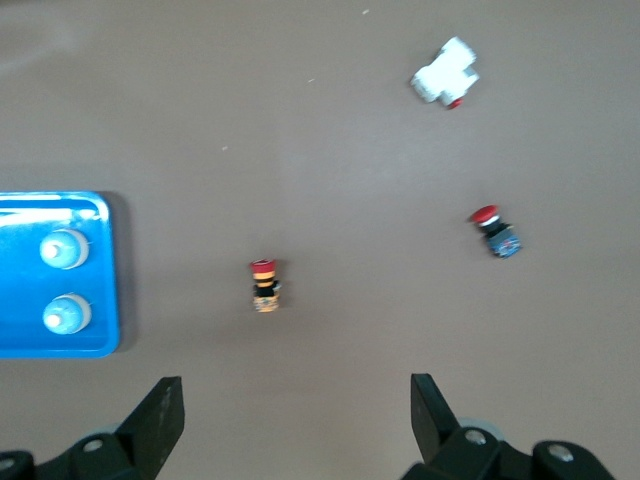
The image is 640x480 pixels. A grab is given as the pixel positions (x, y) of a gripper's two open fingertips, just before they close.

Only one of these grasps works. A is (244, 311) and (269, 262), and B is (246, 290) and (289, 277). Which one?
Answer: B

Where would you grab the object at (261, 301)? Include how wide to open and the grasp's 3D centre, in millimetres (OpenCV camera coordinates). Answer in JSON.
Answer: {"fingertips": [[251, 285], [285, 282]], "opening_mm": 55, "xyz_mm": [-85, 67, 610]}

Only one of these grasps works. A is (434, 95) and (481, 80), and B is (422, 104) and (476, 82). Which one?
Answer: B

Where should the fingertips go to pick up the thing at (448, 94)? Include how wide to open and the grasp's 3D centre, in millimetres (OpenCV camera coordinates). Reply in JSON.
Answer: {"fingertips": [[426, 60], [466, 99]], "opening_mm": 83, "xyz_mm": [183, -239, 568]}

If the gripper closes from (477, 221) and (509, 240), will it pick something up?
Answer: No

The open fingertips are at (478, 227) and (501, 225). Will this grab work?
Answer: No

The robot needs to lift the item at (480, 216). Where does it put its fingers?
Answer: [[477, 240], [510, 221]]

